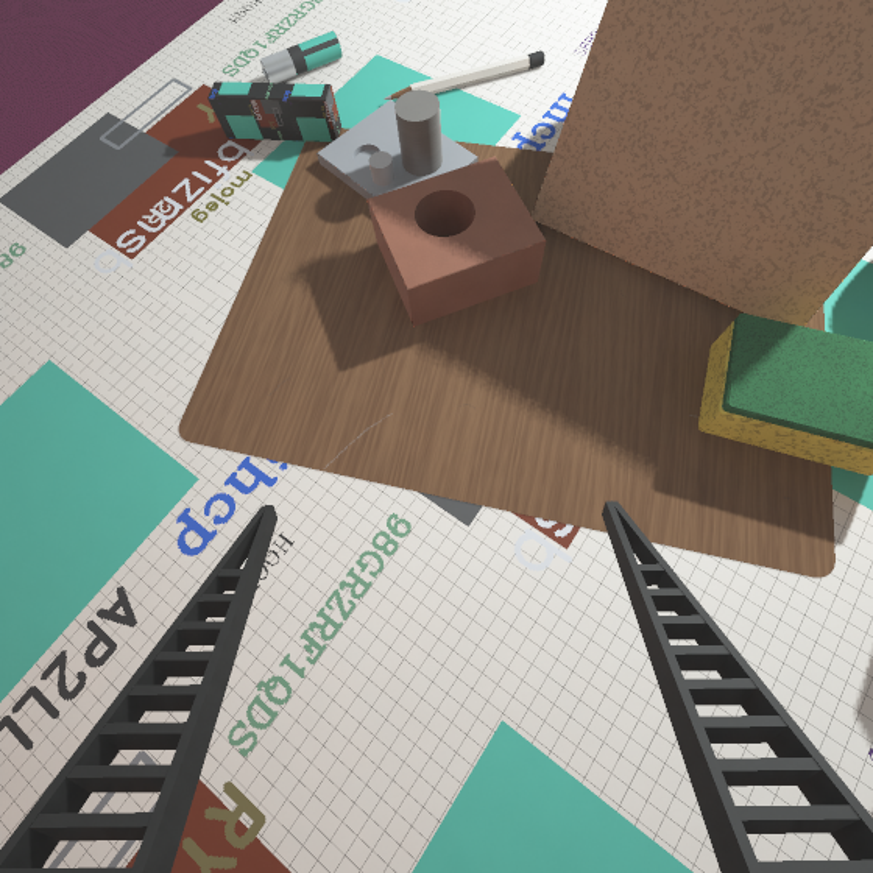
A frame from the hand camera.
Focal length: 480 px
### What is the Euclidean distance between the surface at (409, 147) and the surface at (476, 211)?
approximately 8 centimetres

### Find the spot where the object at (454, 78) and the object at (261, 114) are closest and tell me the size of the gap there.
approximately 4 centimetres

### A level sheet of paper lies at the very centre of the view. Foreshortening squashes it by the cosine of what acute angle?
approximately 21 deg

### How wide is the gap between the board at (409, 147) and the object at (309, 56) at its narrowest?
approximately 8 centimetres

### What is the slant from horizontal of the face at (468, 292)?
approximately 90 deg

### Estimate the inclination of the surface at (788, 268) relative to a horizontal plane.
approximately 59 deg

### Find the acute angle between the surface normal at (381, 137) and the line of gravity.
approximately 1 deg

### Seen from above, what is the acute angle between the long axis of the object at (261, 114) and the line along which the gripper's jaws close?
approximately 8 deg

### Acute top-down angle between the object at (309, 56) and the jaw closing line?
approximately 27 deg

